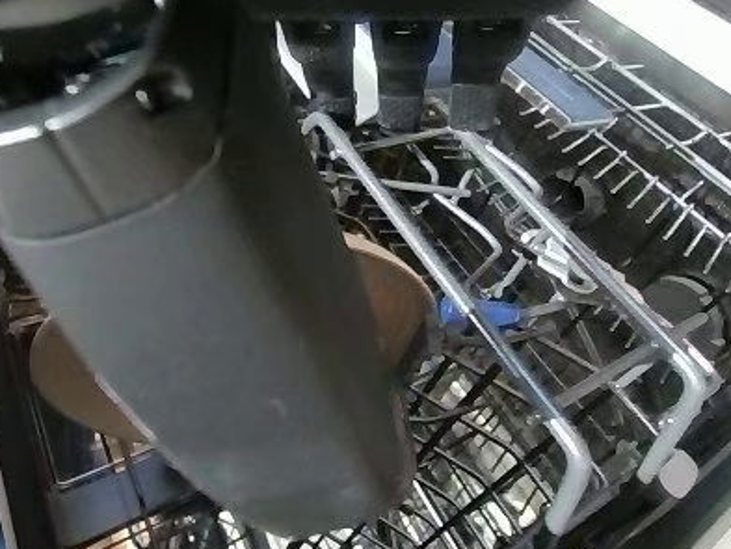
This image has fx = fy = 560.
lens-to-point at [445, 10] distance: 7.1 cm.
the point at [222, 309] depth from viewpoint: 6.3 cm.
range to the point at [279, 121]: 6.6 cm.
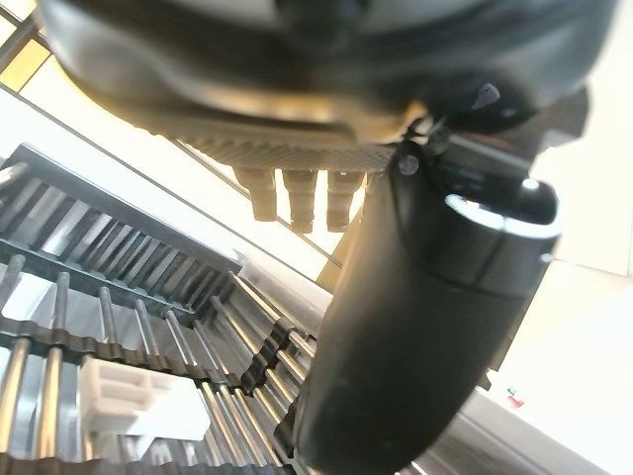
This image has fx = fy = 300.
lens-to-point at [51, 228] distance: 23.6 cm.
the point at [440, 330] depth from viewpoint: 5.4 cm.
range to the point at [163, 113]: 5.7 cm.
